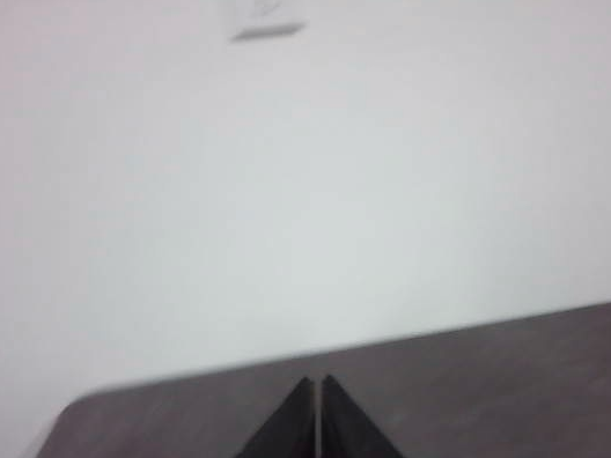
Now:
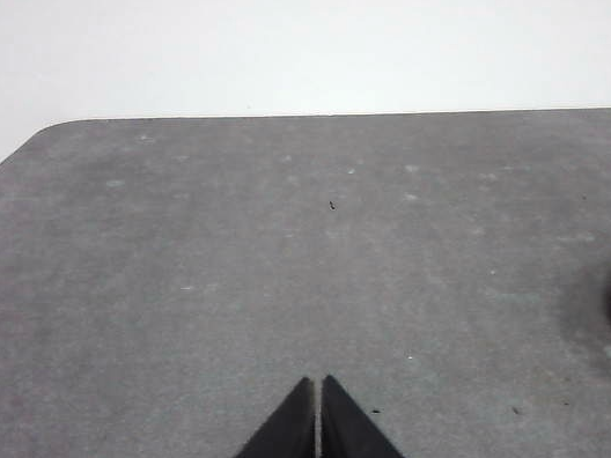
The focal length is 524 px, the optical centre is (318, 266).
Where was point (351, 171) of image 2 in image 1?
hidden
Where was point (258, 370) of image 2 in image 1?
out of view
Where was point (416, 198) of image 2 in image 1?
out of view
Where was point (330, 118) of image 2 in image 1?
[310, 360]
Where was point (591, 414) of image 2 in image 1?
out of view
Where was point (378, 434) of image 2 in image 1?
on the gripper
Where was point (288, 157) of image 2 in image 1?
hidden
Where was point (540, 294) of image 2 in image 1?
out of view
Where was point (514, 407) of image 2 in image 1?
out of view
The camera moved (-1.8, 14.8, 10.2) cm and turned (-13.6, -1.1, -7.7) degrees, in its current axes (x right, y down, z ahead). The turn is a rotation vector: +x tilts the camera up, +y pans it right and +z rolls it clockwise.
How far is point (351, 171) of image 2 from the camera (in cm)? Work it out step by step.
In image 1: hidden, so can't triangulate
Depth ≈ 54.4 cm
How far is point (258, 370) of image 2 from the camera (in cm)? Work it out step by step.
In image 1: out of view, so can't triangulate
Depth ≈ 29.9 cm
